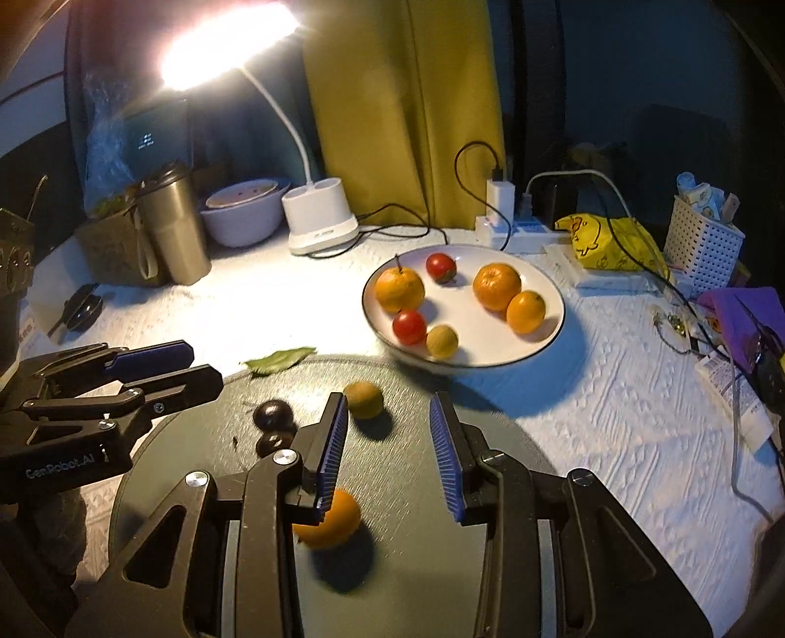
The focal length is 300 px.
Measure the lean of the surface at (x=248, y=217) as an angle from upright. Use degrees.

25

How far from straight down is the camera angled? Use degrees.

51

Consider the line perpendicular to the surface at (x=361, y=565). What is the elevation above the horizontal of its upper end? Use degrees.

89

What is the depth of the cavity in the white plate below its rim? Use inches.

1.0

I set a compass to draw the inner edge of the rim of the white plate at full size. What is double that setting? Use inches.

6.7

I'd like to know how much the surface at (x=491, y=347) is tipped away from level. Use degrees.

0

